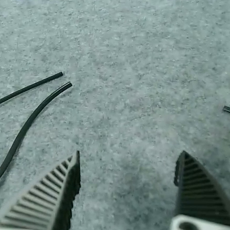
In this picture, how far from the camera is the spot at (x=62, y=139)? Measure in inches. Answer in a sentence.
The spot at (x=62, y=139) sits 8.3 in from the camera.
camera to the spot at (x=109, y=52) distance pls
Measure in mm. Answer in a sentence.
The spot at (x=109, y=52) sits 266 mm from the camera.
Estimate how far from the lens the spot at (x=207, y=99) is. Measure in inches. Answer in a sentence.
Looking through the camera, the spot at (x=207, y=99) is about 8.5 in away.
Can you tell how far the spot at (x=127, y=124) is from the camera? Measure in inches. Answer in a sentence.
Measured from the camera, the spot at (x=127, y=124) is 8.3 in away.
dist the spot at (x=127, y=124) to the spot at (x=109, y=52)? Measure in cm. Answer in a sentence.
The 3D distance between the spot at (x=127, y=124) and the spot at (x=109, y=52) comes to 9.7 cm.
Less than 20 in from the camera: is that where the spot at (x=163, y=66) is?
Yes
